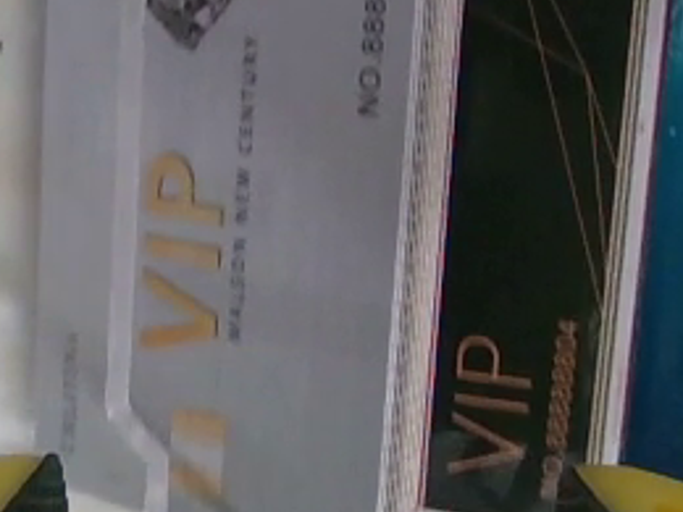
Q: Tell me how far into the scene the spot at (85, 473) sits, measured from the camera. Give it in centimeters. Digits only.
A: 14.6
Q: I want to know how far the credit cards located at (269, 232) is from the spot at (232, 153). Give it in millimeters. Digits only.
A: 11
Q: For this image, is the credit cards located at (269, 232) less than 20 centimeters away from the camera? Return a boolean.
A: true
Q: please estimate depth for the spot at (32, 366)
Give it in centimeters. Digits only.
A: 15.5
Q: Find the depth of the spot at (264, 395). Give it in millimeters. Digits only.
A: 133
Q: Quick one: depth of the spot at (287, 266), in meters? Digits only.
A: 0.129
